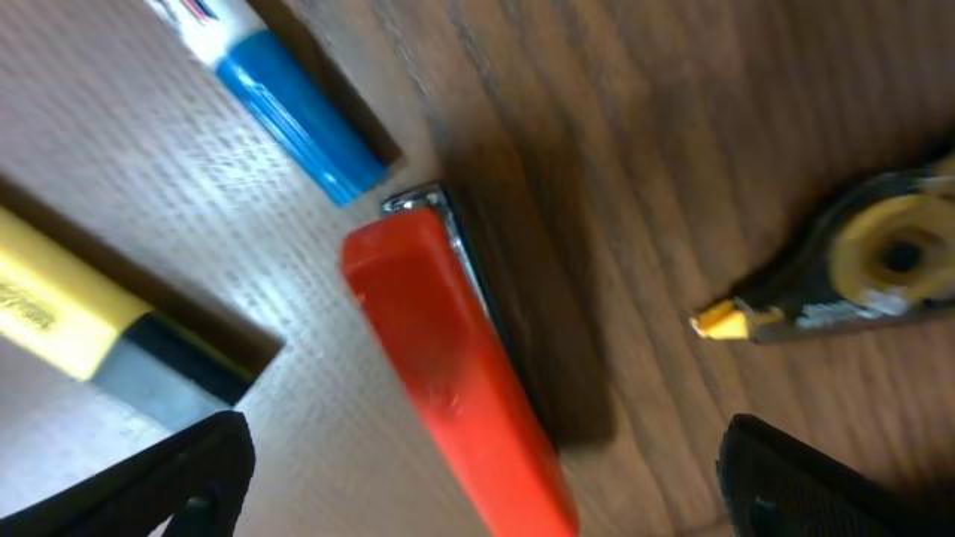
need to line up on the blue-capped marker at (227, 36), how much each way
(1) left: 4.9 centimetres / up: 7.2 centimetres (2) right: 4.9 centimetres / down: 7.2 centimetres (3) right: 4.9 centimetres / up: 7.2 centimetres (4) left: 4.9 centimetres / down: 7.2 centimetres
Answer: (1) left: 4.9 centimetres / up: 7.2 centimetres
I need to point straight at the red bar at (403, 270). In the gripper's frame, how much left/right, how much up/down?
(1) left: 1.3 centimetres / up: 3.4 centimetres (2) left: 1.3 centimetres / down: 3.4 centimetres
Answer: (1) left: 1.3 centimetres / up: 3.4 centimetres
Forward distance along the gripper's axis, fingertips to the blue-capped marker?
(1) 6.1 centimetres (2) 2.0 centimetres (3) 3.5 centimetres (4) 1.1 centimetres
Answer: (3) 3.5 centimetres
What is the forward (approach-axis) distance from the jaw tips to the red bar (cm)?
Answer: 0.6 centimetres
